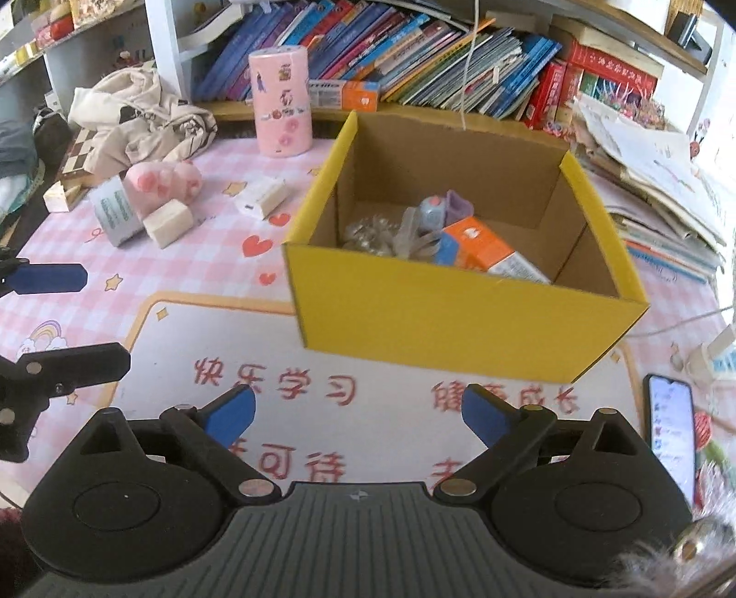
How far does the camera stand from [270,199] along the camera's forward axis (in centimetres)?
38.0

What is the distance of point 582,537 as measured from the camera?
3.8 cm

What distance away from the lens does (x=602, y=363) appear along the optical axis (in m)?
0.28

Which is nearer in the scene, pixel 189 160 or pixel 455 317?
pixel 455 317

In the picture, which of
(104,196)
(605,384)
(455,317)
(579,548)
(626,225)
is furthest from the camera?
(626,225)

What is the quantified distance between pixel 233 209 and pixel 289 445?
29.6cm

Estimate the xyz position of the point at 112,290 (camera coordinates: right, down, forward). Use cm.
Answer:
(-27.7, -1.9, 31.9)

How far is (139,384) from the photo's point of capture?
25.7 centimetres

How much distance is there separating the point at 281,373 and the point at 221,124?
0.53 meters

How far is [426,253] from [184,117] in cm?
45.5

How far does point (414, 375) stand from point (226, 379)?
15.5 cm

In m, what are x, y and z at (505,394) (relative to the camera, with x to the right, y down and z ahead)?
(0.124, 0.073, 0.263)

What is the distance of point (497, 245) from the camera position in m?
0.28

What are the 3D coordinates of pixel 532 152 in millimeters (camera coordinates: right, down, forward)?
(189, -166, 306)

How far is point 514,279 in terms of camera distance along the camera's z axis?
176 mm

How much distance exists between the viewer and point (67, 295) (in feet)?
1.03

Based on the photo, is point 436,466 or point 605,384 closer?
point 436,466

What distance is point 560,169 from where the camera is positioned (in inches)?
12.29

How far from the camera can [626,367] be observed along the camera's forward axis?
0.27m

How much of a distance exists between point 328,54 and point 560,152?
0.42 metres

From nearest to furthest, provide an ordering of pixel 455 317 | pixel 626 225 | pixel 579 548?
pixel 579 548 < pixel 455 317 < pixel 626 225

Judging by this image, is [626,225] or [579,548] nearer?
[579,548]

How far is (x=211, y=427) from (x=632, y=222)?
20.14 inches
